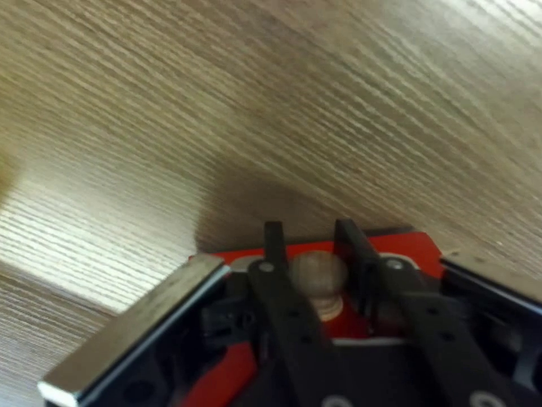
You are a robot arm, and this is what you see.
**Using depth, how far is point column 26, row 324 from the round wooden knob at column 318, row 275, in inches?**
7.9 in.

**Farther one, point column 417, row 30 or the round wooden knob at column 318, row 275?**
Point column 417, row 30.

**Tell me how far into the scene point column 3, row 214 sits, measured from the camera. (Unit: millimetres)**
200 mm.

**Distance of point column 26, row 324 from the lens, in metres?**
0.236 m.

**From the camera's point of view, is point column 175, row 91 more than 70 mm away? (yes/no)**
Yes.

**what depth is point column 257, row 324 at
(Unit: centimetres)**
11.5 cm.

